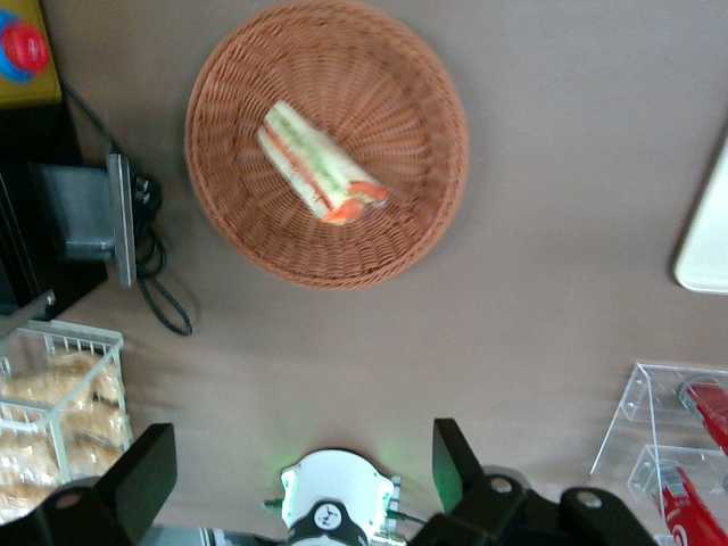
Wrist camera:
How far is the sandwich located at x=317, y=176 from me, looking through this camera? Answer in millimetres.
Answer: Roughly 408 millimetres from the viewpoint.
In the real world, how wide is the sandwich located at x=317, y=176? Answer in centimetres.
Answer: I'd estimate 5.7 centimetres.
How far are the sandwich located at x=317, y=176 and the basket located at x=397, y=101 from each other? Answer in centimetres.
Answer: Roughly 13.5 centimetres.
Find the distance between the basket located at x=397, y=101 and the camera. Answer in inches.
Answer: Around 18.4 inches.
